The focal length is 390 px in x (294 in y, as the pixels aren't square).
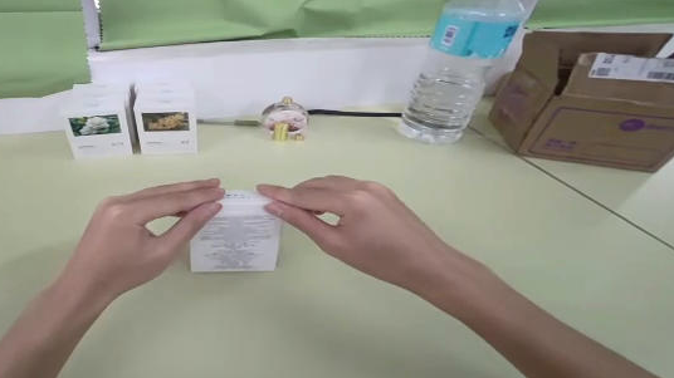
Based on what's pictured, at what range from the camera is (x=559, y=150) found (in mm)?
653

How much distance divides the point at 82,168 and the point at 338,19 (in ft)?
1.697

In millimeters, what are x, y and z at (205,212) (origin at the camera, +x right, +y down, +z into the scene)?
(-99, 27, 309)

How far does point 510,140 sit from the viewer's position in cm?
66.7

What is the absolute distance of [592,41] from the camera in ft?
2.029

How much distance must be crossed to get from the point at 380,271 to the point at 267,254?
11.8 centimetres

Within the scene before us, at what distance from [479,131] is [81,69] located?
24.30 inches

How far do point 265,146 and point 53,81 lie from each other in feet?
1.064

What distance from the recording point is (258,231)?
1.182 feet

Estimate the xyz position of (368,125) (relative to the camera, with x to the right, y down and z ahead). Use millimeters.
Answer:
(51, -135, 673)

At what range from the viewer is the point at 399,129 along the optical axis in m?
0.672

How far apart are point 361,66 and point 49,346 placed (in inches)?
23.65

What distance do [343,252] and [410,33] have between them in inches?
25.89

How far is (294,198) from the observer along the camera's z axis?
32.6 centimetres

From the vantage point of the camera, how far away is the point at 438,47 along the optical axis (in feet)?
1.688

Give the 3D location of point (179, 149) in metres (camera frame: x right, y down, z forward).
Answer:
(-0.209, -0.061, 0.511)

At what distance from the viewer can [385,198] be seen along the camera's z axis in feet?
1.037

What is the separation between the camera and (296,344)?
14.04 inches
